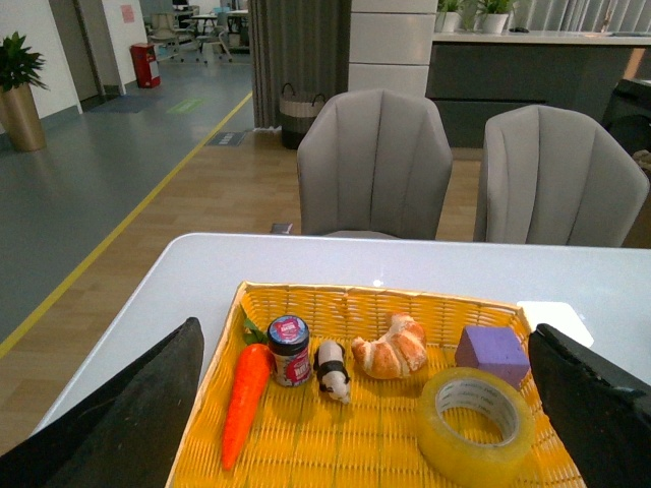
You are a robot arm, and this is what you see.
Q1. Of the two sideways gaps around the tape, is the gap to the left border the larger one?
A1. Yes.

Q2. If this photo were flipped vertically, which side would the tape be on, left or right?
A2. Right.

